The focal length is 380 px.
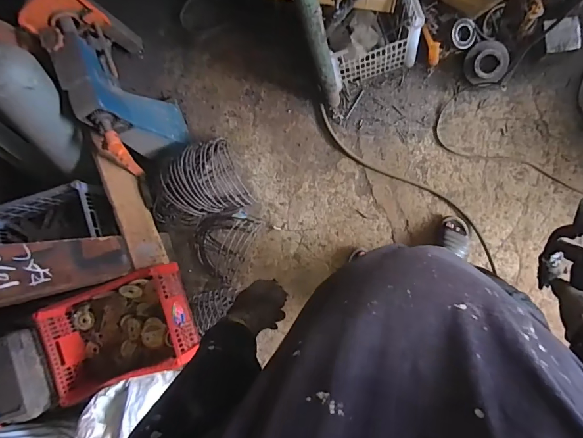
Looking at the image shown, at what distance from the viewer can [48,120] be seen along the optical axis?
111.9cm

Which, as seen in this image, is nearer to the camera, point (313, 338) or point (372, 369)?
point (372, 369)

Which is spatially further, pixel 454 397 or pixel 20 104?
pixel 20 104

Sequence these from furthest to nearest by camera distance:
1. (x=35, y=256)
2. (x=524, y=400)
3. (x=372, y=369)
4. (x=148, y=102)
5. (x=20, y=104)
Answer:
(x=148, y=102) > (x=20, y=104) > (x=35, y=256) > (x=372, y=369) > (x=524, y=400)

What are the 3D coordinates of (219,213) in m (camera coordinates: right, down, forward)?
(-0.254, -0.020, 1.370)

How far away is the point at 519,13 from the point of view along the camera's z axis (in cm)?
114.3

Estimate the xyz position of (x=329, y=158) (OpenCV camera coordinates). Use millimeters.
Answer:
(137, -213, 1343)

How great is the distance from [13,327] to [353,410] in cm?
139.4

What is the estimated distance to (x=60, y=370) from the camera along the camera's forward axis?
124.8 centimetres

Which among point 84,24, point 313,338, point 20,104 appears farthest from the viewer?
point 84,24

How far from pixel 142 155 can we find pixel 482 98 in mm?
1153

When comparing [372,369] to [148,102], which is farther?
[148,102]

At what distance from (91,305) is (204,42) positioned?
1.02 meters

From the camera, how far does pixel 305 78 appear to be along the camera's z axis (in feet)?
4.42

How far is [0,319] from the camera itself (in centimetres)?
123.0

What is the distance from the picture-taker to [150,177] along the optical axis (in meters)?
1.36

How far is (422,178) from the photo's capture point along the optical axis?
4.194 ft

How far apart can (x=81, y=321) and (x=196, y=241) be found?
45.1 cm

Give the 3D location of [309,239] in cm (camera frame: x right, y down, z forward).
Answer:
(6.6, 7.4, 136.4)

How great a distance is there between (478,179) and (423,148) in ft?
0.68

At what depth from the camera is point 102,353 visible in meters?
1.31

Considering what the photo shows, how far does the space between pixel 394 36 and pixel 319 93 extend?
309mm

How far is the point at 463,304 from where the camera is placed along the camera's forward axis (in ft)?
1.04
